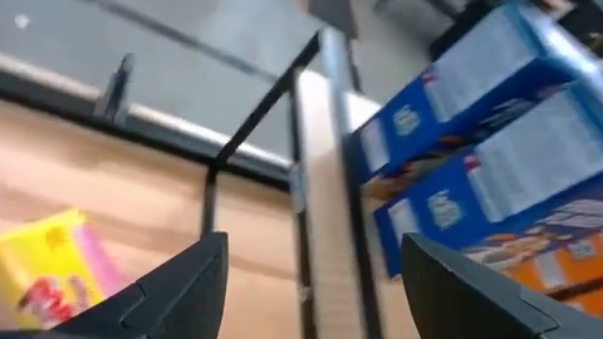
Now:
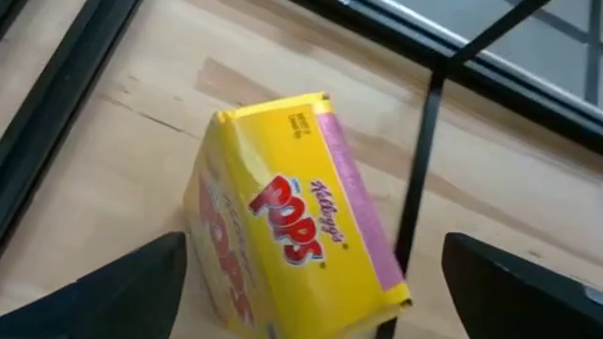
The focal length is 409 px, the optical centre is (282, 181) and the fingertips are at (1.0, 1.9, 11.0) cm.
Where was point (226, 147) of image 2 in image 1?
out of view
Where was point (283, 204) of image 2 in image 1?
[45, 297]
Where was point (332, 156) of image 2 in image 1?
[83, 255]
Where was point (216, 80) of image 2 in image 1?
[4, 203]
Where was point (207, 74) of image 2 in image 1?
out of view
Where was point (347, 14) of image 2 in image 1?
[124, 132]
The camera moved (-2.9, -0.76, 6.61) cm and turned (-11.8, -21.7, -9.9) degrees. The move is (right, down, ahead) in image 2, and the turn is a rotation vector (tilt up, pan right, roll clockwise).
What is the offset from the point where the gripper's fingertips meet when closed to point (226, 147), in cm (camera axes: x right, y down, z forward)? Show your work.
Match in image 1: out of view, so can't triangulate
Depth by eye ≈ 11.5 cm
Right of the camera = (x − centre x) × depth ÷ focal length = (226 − 282) × 11.5 ÷ 409 = -1.6 cm
Down from the camera = (y − centre y) × depth ÷ focal length = (147 − 181) × 11.5 ÷ 409 = -1.0 cm
Offset = (right, down, depth) − fingertips = (-1.6, -1.0, 11.5) − (1.0, 1.9, 11.0) = (-2.6, -2.9, 0.5) cm
Is that point where the fingertips would close? no
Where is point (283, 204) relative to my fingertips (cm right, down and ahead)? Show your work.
Match in image 1: (45, 297)
Lens distortion: small
Corrected for the turn = (45, 297) rotated by (11.8, 21.7, 9.9) degrees = (218, 177)
Shift in x = 218 − 283 = -65 px
Pixels from centre = 218 − 282 = -64 px
Depth = (focal length × move right − pixels from centre × move ahead) ÷ shift = (409 × (-2.9) − (-64) × 6.61) ÷ (-65) = (-1186.1 − (-423.04)) ÷ (-65) = -763.06 ÷ (-65) = 11.7 cm
Right of the camera = (x − centre x) × depth ÷ focal length = (283 − 282) × 11.7 ÷ 409 = 0.0 cm
Down from the camera = (y − centre y) × depth ÷ focal length = (204 − 181) × 11.7 ÷ 409 = 0.7 cm
Offset = (right, down, depth) − fingertips = (0.0, 0.7, 11.7) − (1.0, 1.9, 11.0) = (-1.0, -1.2, 0.7) cm
Is that point where the fingertips would close? maybe
